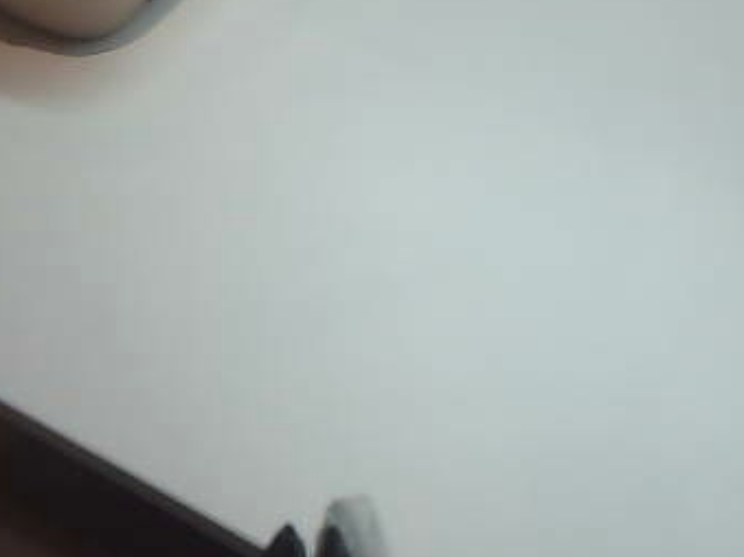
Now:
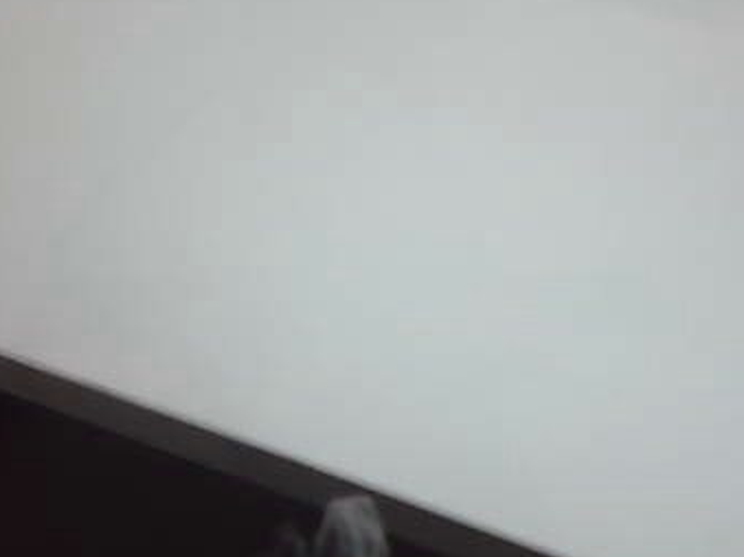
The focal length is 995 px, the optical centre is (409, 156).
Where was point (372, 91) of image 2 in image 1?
[536, 286]
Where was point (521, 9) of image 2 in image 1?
[678, 207]
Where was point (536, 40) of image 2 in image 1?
[690, 244]
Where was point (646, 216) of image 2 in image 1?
out of view
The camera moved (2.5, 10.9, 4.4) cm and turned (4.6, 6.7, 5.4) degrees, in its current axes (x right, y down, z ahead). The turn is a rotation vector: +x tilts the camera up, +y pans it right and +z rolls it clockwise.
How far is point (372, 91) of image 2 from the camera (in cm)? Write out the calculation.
Match in image 1: (536, 286)
Lens distortion: small
With the camera's turn undone = (536, 286) rotated by (-4.6, -6.7, -5.4) degrees = (435, 360)
Parallax in y = 360 - 91 = 269 px
Pixels from centre = 360 - 156 = 204 px
Depth = (focal length * move down - pixels from centre * move ahead) / parallax = (995 * 10.9 - 204 * 4.4) / 269 = (10845.5 - 897.6) / 269 = 9947.9 / 269 = 37.0 cm
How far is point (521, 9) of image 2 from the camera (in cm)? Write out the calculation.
Match in image 1: (678, 207)
Lens distortion: small
With the camera's turn undone = (678, 207) rotated by (-4.6, -6.7, -5.4) degrees = (565, 266)
Parallax in y = 266 - 9 = 257 px
Pixels from centre = 266 - 156 = 110 px
Depth = (focal length * move down - pixels from centre * move ahead) / parallax = (995 * 10.9 - 110 * 4.4) / 257 = (10845.5 - 484) / 257 = 10361.5 / 257 = 40.3 cm
